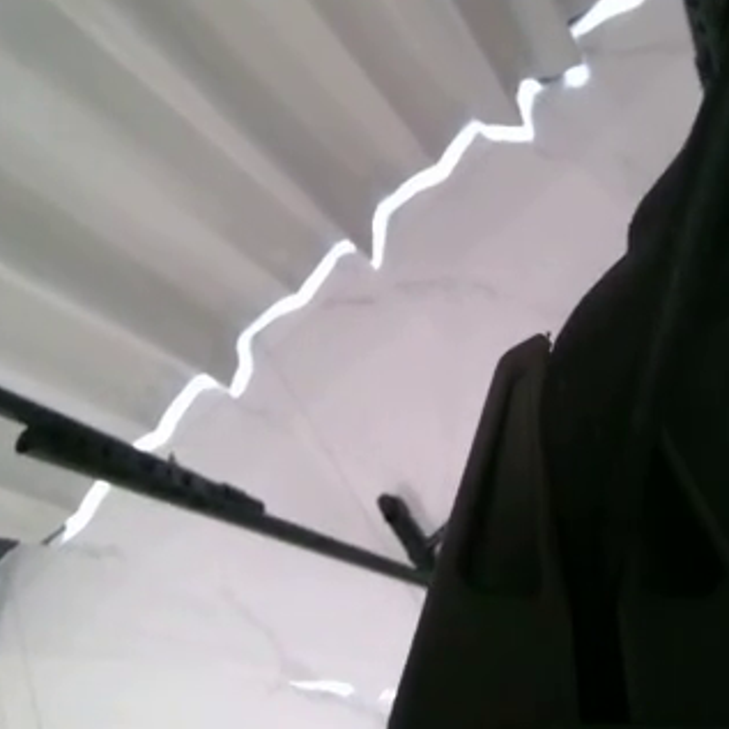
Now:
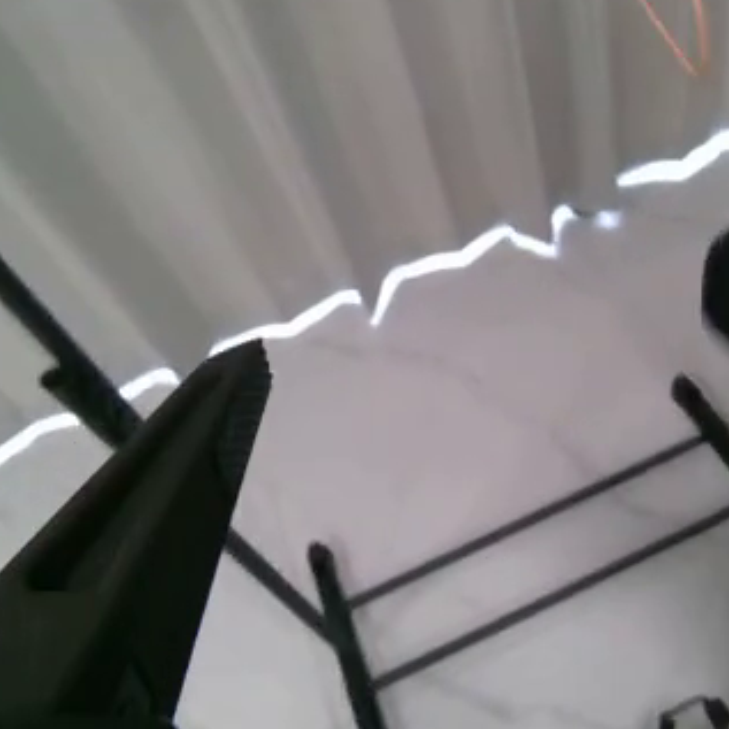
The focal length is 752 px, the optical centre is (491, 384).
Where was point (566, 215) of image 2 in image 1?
[533, 88]
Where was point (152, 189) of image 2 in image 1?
[115, 213]
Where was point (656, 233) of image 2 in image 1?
[628, 72]
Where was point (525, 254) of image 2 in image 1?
[501, 144]
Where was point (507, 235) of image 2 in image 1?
[478, 131]
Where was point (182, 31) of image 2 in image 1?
[71, 47]
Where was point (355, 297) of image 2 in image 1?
[349, 247]
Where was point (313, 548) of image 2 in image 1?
[382, 500]
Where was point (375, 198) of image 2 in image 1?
[332, 142]
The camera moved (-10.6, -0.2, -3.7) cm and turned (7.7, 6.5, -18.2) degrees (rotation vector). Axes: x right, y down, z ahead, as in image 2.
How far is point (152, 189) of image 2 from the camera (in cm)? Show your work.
In image 1: (115, 213)
Lens distortion: small
With the camera's turn undone = (115, 213) rotated by (-7.7, -6.5, 18.2) degrees = (78, 184)
Disparity in x = 78 - 152 = -74 px
Pixels from centre = 78 - 491 = -413 px
Depth = (focal length × move right - pixels from centre × move ahead) / disparity = (752 × (-10.6) - (-413) × (-3.7)) / (-74) = (-7971.2 - 1528.1) / (-74) = -9499.3 / (-74) = 128.4 cm
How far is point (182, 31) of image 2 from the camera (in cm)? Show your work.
In image 1: (71, 47)
Lens distortion: small
With the camera's turn undone = (71, 47) rotated by (-7.7, -6.5, 18.2) degrees = (98, 19)
Disparity in x = 98 - 182 = -84 px
Pixels from centre = 98 - 491 = -393 px
Depth = (focal length × move right - pixels from centre × move ahead) / disparity = (752 × (-10.6) - (-393) × (-3.7)) / (-84) = (-7971.2 - 1454.1) / (-84) = -9425.3 / (-84) = 112.2 cm
